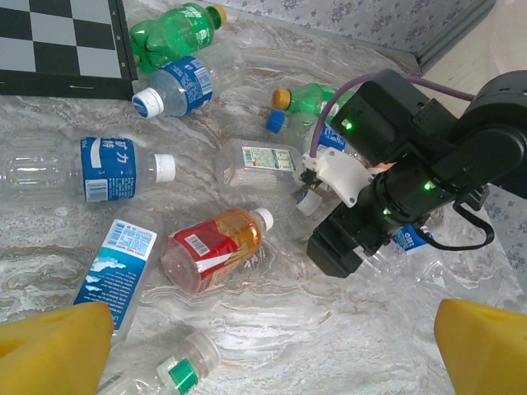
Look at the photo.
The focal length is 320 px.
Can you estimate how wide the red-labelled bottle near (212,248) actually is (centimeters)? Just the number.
6.0

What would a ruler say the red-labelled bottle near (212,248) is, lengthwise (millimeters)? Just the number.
131

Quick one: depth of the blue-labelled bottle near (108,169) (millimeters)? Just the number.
299

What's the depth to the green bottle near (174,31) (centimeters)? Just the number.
40.5

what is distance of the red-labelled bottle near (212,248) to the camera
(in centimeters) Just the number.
31.0

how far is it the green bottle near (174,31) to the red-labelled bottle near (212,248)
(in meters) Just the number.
0.283

